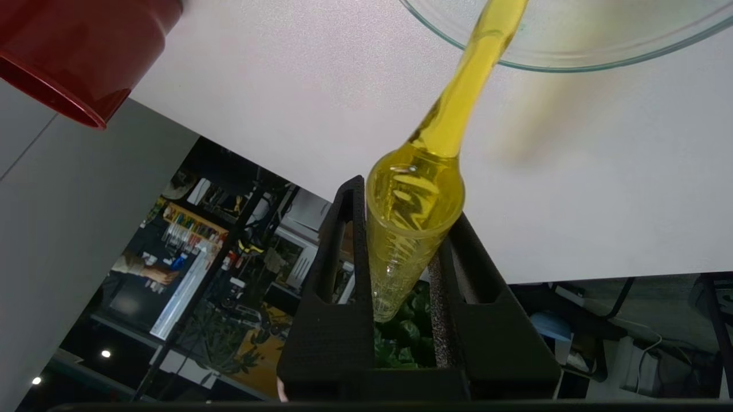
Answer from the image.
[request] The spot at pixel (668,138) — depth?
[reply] 154 mm
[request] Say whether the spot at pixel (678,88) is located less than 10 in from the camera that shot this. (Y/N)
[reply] Y
